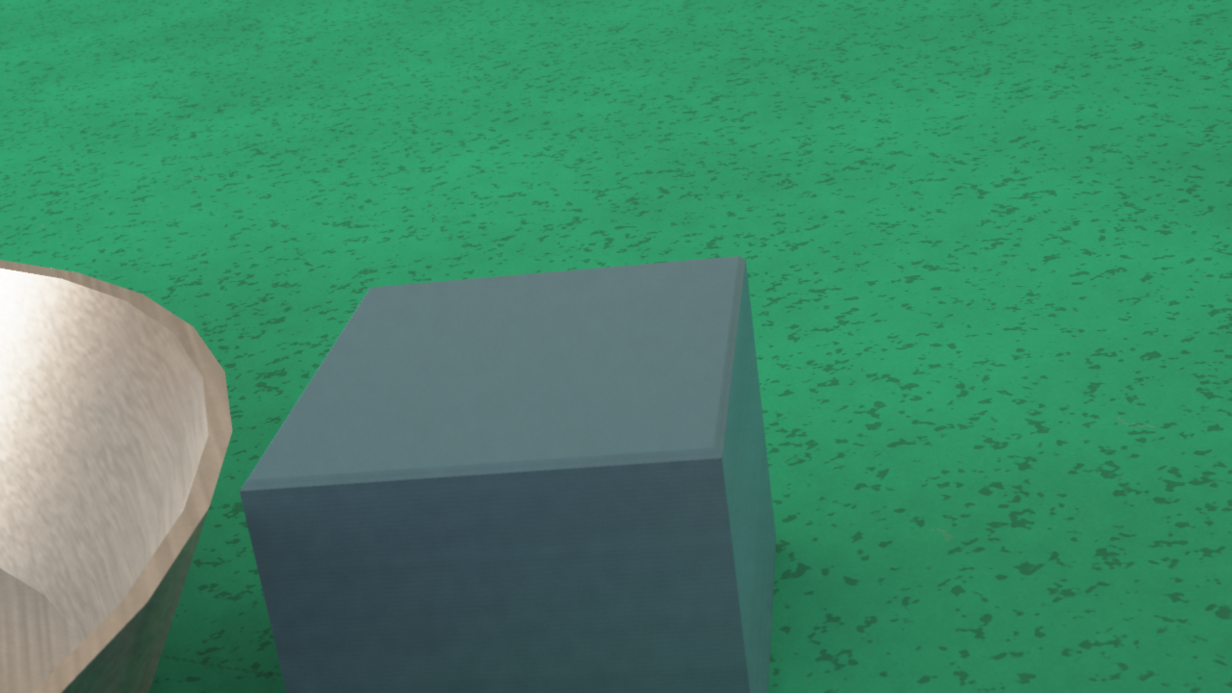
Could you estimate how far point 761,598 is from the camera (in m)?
0.237

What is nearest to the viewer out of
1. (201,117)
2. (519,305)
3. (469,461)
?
(469,461)

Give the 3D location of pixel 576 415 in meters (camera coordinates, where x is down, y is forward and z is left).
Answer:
(0.008, 0.212, 0.005)

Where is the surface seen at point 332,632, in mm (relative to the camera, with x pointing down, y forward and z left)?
(34, 213, 33)

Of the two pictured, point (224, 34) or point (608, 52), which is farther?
point (224, 34)

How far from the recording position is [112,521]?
0.869 ft

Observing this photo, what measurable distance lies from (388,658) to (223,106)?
0.405 metres

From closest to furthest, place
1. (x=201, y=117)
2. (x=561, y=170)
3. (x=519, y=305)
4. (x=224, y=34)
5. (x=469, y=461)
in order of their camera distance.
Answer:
(x=469, y=461) → (x=519, y=305) → (x=561, y=170) → (x=201, y=117) → (x=224, y=34)

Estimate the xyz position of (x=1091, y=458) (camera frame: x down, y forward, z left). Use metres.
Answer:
(0.018, 0.286, -0.075)

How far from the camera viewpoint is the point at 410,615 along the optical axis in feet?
0.692

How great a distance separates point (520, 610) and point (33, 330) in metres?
0.124

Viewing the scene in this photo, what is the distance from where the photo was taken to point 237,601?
0.916 feet

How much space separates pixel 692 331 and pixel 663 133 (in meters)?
0.266

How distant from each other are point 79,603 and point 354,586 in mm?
77

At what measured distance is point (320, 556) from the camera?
0.686 feet

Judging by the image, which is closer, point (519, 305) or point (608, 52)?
point (519, 305)

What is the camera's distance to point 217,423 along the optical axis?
0.228m

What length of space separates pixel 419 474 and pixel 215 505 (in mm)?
118

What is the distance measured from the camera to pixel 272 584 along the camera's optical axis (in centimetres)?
21.1

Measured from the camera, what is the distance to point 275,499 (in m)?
0.207

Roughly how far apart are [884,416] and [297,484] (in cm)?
13.3

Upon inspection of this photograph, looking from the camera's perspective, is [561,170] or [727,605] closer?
[727,605]

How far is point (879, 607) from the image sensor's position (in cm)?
25.3
